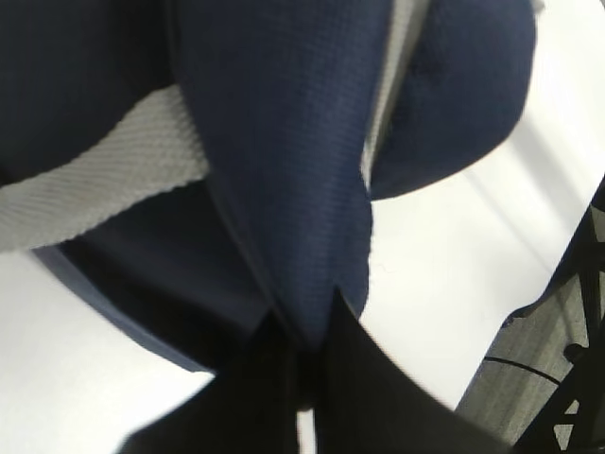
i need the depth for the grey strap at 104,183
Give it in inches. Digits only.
3.7

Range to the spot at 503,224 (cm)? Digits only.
43.9

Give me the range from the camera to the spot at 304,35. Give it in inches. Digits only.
3.3

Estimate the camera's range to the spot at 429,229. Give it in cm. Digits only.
39.4

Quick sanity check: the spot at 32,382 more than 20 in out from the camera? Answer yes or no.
no

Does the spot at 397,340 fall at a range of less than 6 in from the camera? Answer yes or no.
no

